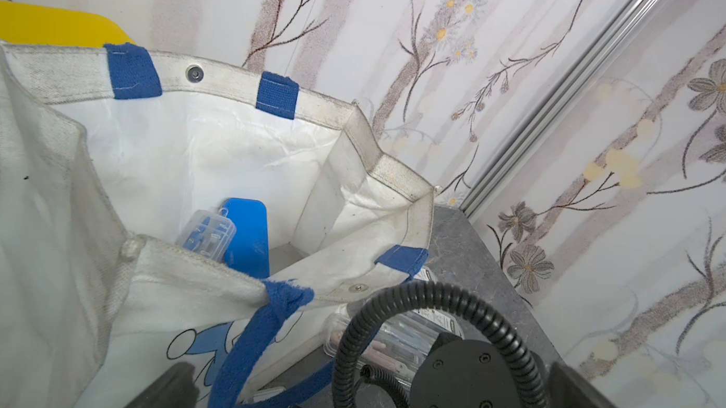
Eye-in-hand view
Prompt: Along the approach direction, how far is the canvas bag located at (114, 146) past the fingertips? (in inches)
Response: The canvas bag located at (114, 146) is 6.3 in ahead.

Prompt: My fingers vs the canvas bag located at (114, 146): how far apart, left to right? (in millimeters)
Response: Something like 175 mm left.

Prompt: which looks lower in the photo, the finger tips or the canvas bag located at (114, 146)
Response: In the photo, the finger tips appear lower than the canvas bag located at (114, 146).

